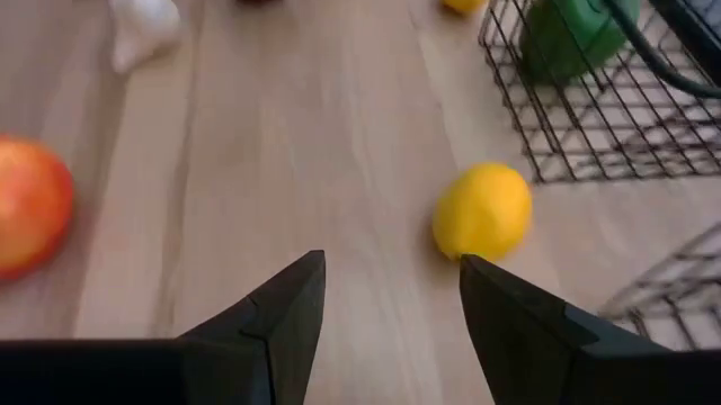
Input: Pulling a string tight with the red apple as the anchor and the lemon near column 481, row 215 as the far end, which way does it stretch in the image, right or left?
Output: right
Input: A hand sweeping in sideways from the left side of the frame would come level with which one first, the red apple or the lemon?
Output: the red apple
